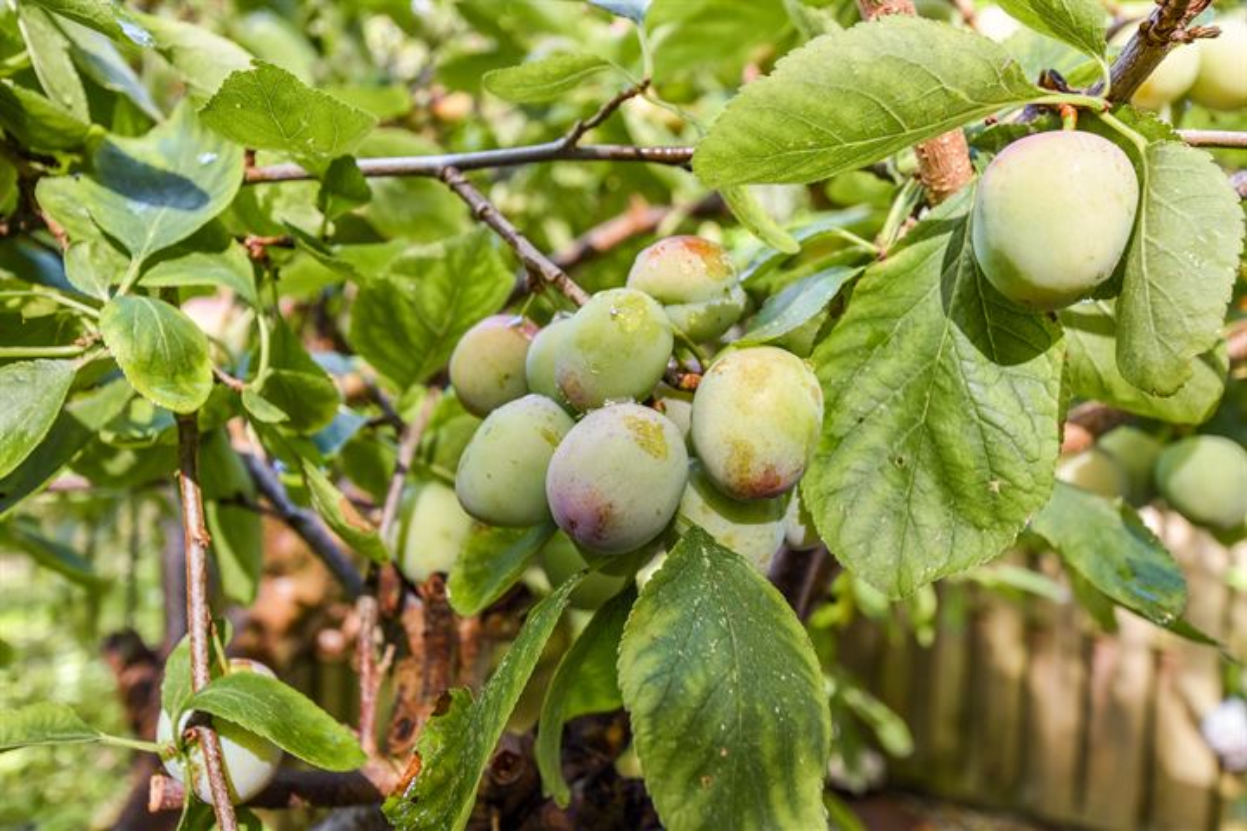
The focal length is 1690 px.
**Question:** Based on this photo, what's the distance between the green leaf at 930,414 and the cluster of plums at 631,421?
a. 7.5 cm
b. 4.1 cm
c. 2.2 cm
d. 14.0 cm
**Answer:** a.

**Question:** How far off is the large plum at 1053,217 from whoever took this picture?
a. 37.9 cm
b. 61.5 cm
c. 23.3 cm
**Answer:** a.

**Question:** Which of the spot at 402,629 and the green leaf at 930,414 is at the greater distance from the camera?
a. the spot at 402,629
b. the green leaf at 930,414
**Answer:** a.

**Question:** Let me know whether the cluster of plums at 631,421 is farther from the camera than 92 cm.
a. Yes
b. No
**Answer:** b.

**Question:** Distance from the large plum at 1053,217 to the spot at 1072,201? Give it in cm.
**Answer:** 0.6 cm

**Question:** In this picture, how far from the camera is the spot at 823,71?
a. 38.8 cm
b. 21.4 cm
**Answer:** a.

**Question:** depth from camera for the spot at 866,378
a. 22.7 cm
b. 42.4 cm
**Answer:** b.

